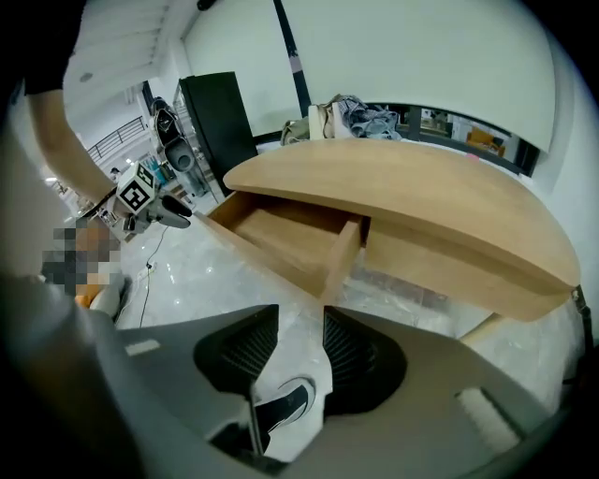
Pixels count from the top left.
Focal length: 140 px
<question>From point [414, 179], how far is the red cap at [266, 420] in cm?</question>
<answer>No red cap in view, so I can't say.</answer>
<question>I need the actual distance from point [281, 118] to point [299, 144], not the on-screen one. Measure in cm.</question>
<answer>~85.9cm</answer>
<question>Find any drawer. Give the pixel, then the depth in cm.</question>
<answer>[286, 238], 28.1cm</answer>
